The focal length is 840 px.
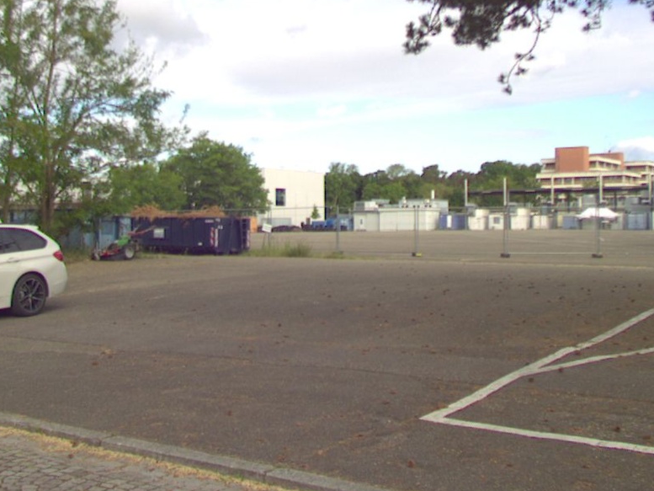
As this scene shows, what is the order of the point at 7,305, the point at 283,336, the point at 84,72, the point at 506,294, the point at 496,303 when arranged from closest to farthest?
1. the point at 283,336
2. the point at 7,305
3. the point at 496,303
4. the point at 506,294
5. the point at 84,72

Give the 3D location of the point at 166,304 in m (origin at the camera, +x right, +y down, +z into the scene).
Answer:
(-2.74, 0.97, 14.10)

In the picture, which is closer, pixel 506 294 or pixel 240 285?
pixel 506 294

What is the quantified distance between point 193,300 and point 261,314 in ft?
8.26

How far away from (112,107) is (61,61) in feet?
9.61

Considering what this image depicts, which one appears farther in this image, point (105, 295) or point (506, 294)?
point (105, 295)

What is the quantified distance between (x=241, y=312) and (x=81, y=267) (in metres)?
13.0

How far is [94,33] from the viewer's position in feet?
76.1

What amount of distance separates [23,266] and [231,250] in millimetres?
22645

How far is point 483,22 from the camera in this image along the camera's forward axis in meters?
12.0

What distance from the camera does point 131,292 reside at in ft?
53.3

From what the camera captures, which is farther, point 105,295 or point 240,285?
point 240,285

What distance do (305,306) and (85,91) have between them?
1349cm

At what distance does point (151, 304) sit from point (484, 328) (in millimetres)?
5856

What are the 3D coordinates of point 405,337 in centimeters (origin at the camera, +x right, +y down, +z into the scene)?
(93, 108, 1047)

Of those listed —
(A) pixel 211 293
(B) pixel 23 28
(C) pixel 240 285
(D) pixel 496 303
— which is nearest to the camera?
(D) pixel 496 303

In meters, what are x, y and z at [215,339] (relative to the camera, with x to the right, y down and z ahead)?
(-1.38, 1.13, 10.31)

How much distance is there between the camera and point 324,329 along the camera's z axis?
10992 millimetres

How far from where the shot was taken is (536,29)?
12172 millimetres

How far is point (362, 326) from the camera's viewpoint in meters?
11.2

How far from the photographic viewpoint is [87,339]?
1049cm

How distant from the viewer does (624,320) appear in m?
11.4

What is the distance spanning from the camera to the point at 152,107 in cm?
2460
